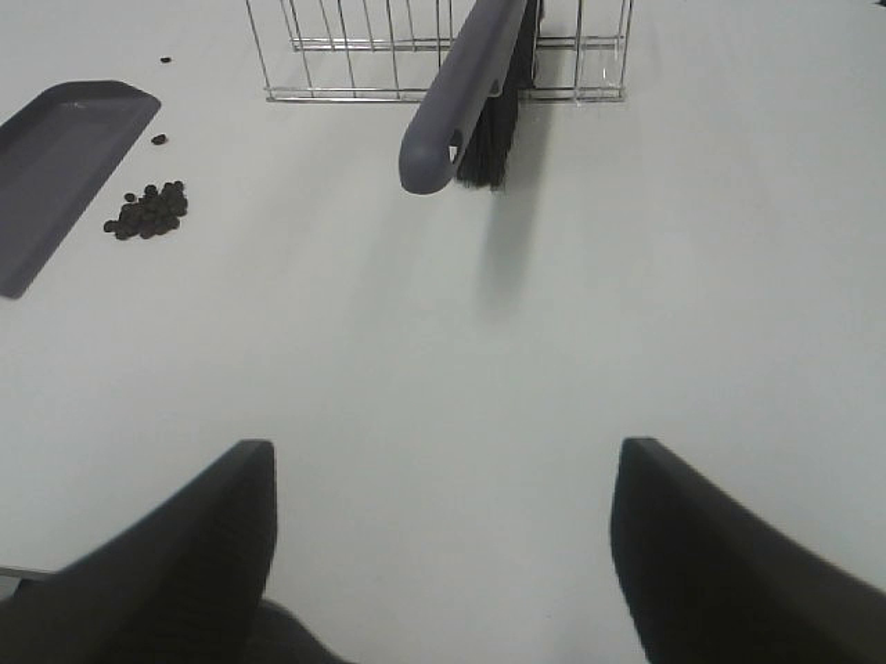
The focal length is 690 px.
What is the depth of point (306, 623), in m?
0.322
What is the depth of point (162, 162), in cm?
55.0
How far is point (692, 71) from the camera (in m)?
0.570
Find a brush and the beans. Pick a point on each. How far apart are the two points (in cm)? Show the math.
Brush: at (472, 89), depth ≈ 36.4 cm
Beans: at (148, 209), depth ≈ 51.2 cm
Difference in the image plane ≈ 23.5 cm
Depth difference = 51.2 - 36.4 = 14.8 cm
Distance = √(difference in the image plane² + depth difference²) = √(23.5² + 14.8²) = 27.8 cm
